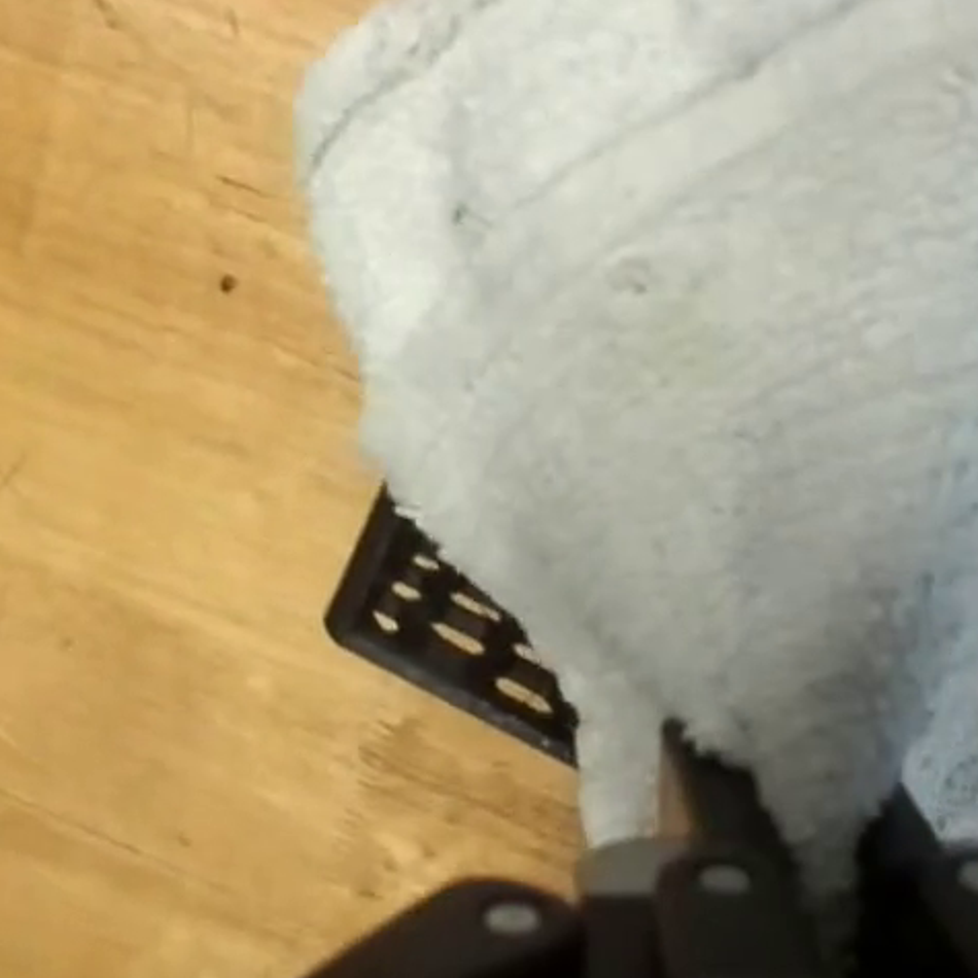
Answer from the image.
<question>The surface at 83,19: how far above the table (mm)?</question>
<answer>Approximately 0 millimetres.</answer>
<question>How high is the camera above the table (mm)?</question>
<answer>Approximately 365 millimetres.</answer>
